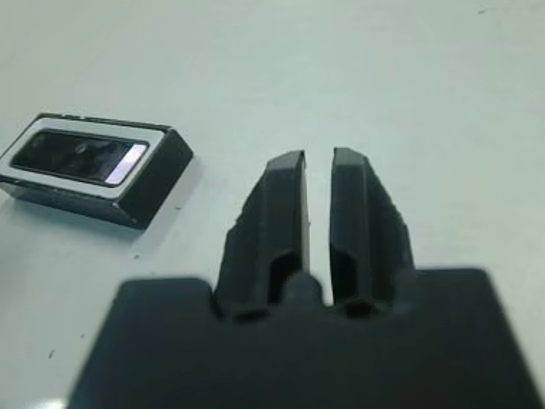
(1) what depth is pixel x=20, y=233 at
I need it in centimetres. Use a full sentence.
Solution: From where the picture was taken, pixel x=20, y=233 is about 24.5 centimetres away.
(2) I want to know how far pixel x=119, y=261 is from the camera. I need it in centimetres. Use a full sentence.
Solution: Pixel x=119, y=261 lies at roughly 20.8 centimetres from the camera.
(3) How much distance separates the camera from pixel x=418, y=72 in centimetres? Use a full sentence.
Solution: In camera coordinates, pixel x=418, y=72 has a depth of 21.0 centimetres.
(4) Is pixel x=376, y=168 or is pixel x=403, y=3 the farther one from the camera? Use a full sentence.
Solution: Of pixel x=376, y=168 and pixel x=403, y=3, the one sitting further away is pixel x=403, y=3.
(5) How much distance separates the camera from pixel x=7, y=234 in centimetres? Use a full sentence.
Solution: Relative to the camera, pixel x=7, y=234 sits at a depth of 24.8 centimetres.
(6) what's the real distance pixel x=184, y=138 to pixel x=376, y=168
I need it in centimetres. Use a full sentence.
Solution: Measured in 3D, the distance from pixel x=184, y=138 to pixel x=376, y=168 is 11.5 centimetres.
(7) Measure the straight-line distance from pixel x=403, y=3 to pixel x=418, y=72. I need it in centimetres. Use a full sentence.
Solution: The segment joining pixel x=403, y=3 and pixel x=418, y=72 has a length of 6.6 centimetres.
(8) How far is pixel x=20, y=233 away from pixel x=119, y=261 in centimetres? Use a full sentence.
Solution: The segment joining pixel x=20, y=233 and pixel x=119, y=261 has a length of 7.5 centimetres.
